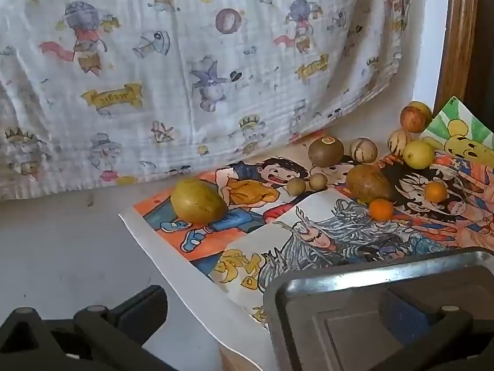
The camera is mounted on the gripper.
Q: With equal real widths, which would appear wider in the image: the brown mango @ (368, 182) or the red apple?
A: the brown mango
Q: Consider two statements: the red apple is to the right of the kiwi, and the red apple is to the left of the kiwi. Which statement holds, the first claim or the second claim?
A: the first claim
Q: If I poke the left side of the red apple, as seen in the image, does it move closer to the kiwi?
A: no
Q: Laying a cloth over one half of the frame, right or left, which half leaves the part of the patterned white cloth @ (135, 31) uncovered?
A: right
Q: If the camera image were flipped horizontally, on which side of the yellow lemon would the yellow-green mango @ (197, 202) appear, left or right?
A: right
